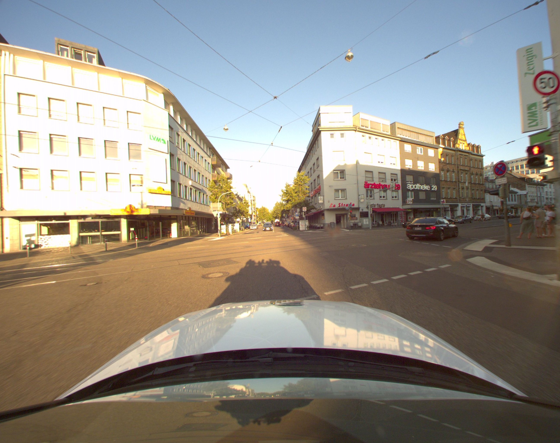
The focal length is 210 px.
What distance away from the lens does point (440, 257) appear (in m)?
7.54

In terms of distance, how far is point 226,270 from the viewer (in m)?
6.51

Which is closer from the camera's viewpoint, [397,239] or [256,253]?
[256,253]

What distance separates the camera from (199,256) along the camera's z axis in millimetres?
9655

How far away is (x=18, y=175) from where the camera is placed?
56.0 ft

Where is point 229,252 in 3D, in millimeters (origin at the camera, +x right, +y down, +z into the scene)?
(-2786, 1623, 10830)

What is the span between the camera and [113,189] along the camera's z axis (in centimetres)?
1994

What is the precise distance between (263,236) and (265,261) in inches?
588

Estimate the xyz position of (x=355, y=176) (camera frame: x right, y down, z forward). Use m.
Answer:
(11.57, -6.96, 33.91)

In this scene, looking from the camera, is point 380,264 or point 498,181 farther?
point 498,181

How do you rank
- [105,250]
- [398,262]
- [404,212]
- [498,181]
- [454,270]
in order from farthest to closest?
[404,212] > [105,250] > [498,181] > [398,262] > [454,270]

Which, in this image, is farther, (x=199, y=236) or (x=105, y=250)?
(x=199, y=236)

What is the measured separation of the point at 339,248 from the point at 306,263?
400 cm

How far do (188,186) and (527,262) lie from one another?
30.8 metres

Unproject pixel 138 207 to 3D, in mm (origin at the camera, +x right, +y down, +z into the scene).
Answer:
(-14338, -1230, 20638)

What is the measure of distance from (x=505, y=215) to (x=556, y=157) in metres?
6.36

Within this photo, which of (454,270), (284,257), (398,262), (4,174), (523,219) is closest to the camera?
(454,270)

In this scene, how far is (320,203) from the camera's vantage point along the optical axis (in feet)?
121

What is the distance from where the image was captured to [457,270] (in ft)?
19.1

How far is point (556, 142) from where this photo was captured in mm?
4325

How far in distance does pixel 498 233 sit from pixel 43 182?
120 ft

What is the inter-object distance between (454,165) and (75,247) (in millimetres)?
65332

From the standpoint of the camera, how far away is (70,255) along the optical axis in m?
13.1
